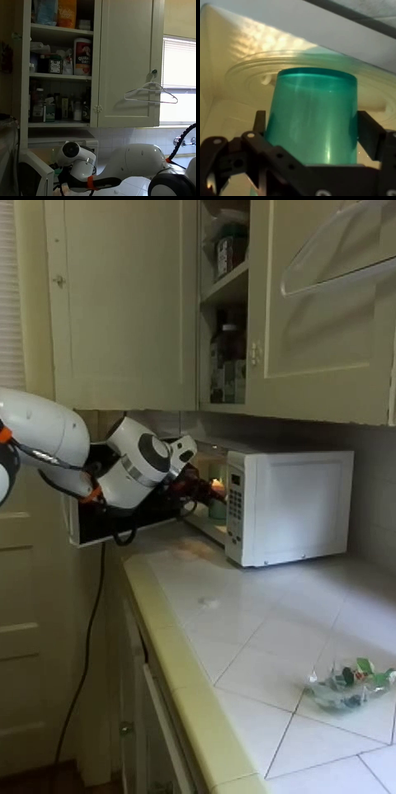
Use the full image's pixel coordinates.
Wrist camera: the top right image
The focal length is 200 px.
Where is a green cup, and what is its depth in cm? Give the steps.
Position in the image: (314, 114)
Edge pixels: (270, 115), (356, 116)
Span in pixels = √((356 − 270)² + (116 − 115)²) = 86 px
Physical span ≈ 6.7 cm
Distance = focal length × physical span / span in pixels = 200 × 6.7 / 86 = 15.6 cm
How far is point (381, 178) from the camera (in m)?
0.077
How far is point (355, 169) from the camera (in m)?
0.094
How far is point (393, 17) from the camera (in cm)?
16.7
